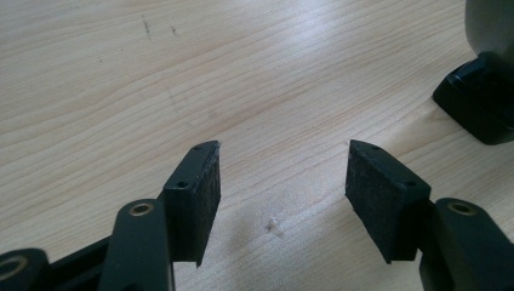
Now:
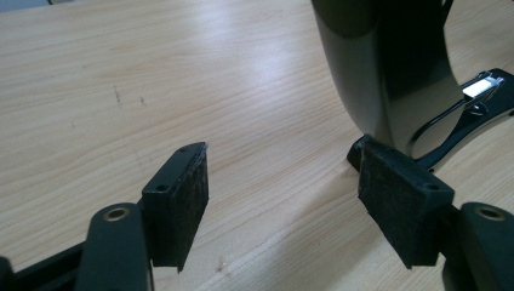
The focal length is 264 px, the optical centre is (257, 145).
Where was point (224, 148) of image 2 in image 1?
[272, 84]
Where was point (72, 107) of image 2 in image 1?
[98, 40]
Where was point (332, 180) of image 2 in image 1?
[413, 124]
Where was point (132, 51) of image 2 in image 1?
out of view
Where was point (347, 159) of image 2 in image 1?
[432, 98]
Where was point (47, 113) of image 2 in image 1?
[74, 47]
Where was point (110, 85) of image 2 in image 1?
[139, 14]
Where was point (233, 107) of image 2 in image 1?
[281, 35]
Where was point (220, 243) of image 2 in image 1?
[269, 196]
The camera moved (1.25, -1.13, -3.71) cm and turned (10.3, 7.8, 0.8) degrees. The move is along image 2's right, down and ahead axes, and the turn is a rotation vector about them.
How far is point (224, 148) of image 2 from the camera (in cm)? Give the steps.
Same point in image 1: (272, 84)
Lens distortion: small
Without the rotation = (272, 84) rotated by (-10.3, -7.8, -0.8) degrees = (235, 133)
Parallax in y = 133 − 148 = -15 px
Pixels from centre = 133 − 145 = -12 px
Depth = (focal length × move down − pixels from centre × move ahead) / parallax = (264 × (-1.13) − (-12) × (-3.71)) / (-15) = (-298.32 − 44.52) / (-15) = -342.84 / (-15) = 22.9 cm
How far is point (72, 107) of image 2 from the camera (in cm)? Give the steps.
Same point in image 1: (98, 40)
Lens distortion: small
Without the rotation = (98, 40) rotated by (-10.3, -7.8, -0.8) degrees = (54, 87)
Parallax in y = 87 − 107 = -20 px
Pixels from centre = 87 − 145 = -58 px
Depth = (focal length × move down − pixels from centre × move ahead) / parallax = (264 × (-1.13) − (-58) × (-3.71)) / (-20) = (-298.32 − 215.18) / (-20) = -513.5 / (-20) = 25.7 cm
